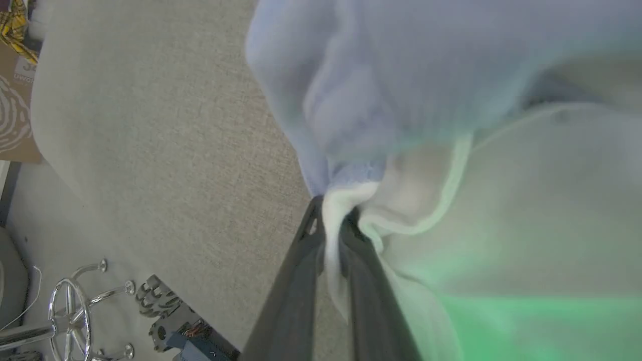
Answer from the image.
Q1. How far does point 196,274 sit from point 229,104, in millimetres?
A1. Approx. 109 mm.

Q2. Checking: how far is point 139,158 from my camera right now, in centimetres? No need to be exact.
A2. Approx. 18 cm.

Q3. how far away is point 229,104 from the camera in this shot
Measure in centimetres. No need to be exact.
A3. Approx. 13 cm.

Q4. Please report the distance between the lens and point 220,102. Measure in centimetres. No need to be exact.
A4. Approx. 14 cm.

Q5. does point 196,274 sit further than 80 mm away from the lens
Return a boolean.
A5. True

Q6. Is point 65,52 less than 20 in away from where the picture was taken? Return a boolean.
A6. True

